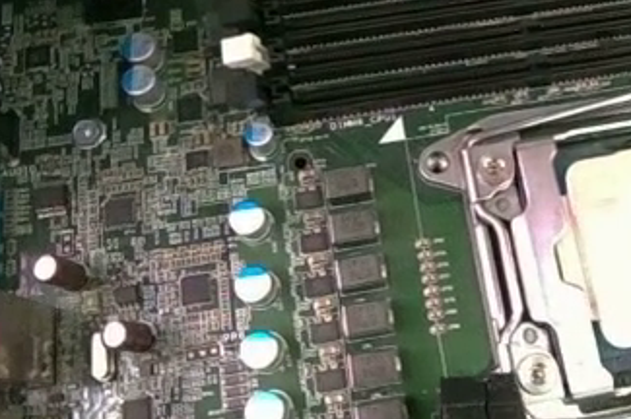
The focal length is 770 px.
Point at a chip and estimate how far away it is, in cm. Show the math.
Location: (373, 367)
Opposite edges: (351, 372), (399, 366)
Size in pixels = sqrt((399 - 351)^2 + (372 - 366)^2) = 48 px
Physical size ≈ 1.0 cm
Depth = focal length * physical size / size in pixels = 770 * 1.0 / 48 = 16.0 cm
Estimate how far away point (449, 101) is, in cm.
19.1
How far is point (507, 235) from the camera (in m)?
0.17
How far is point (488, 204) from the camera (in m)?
0.18
